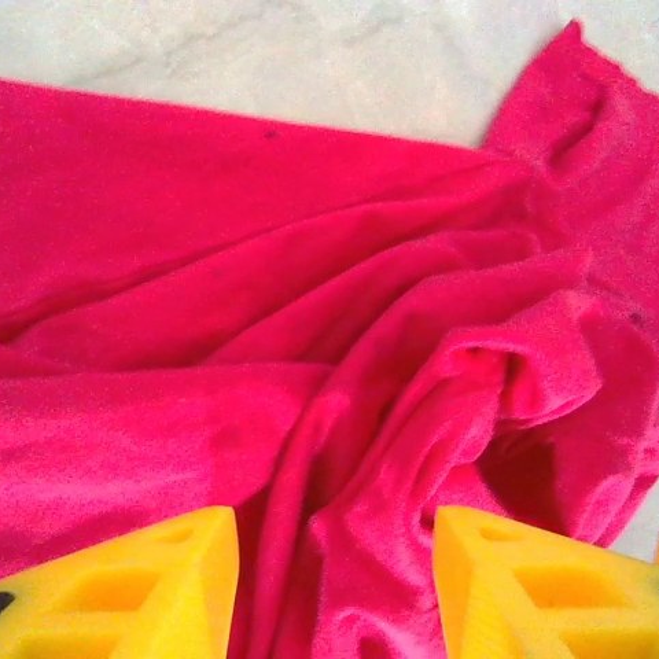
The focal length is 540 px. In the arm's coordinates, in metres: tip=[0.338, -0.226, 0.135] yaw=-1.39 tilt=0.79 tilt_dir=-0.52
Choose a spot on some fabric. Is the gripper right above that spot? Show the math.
Fabric: at (334, 335)
Where the gripper would land: (169, 471)
Offset right in the image ≈ 0.064 m
Offset up in the image ≈ 0.047 m
Image right, in the arm's axes = (cos(yaw), sin(yaw)) = (cos(-1.39), sin(-1.39)) = (0.180, -0.984)
Image up, in the arm's axes = (-sin(yaw), cos(yaw)) = (0.984, 0.180)
Move = offset right × image right + offset up × image up = 0.064 × (0.180, -0.984) + 0.047 × (0.984, 0.180) = (0.058, -0.055) m
New position = tip + move = (0.338, -0.226) + (0.058, -0.055) = (0.396, -0.281) m
Distance to move = √(0.058² + (-0.055)²) = 0.080 m
Lined up (within 0.02 m)? 0.080 ≥ 0.02, so no
